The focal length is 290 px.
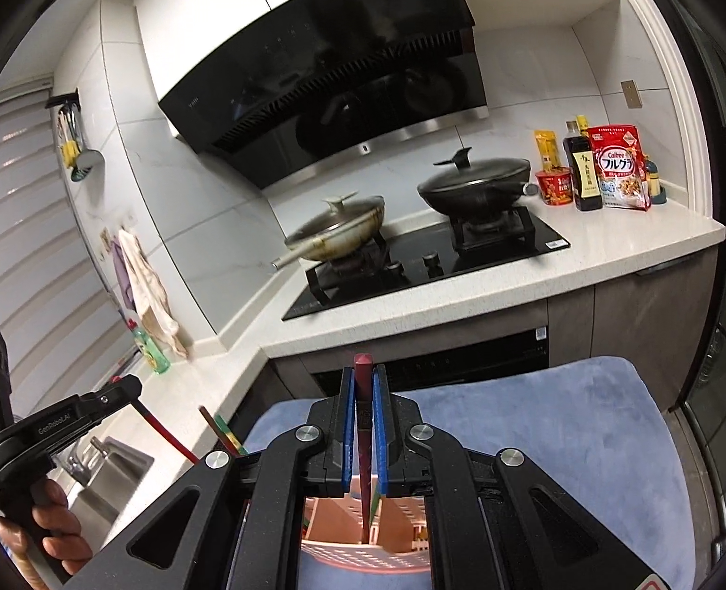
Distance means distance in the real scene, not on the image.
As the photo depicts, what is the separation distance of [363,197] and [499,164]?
562 millimetres

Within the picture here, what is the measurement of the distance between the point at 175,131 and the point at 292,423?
91.2 centimetres

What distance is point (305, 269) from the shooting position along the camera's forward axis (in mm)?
1179

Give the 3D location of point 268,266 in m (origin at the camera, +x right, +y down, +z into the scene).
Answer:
(-0.355, -0.109, 1.051)

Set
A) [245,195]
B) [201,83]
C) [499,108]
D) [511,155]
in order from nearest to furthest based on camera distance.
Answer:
1. [201,83]
2. [499,108]
3. [511,155]
4. [245,195]

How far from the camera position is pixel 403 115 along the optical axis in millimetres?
805

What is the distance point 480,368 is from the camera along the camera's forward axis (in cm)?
62.4

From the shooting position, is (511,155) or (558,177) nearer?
(558,177)

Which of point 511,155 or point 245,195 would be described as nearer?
point 511,155

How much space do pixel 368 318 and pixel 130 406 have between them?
0.867 meters

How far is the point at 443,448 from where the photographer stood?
0.066 meters

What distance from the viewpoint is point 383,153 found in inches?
38.12

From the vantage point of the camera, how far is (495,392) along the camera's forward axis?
0.391 meters

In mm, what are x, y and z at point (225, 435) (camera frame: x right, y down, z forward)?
(-131, 132, 232)

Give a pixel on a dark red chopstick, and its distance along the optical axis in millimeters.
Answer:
(363,440), 122 millimeters

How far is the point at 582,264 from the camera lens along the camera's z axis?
17.98 inches

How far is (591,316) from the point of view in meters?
0.500

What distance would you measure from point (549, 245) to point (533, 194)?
0.797 ft
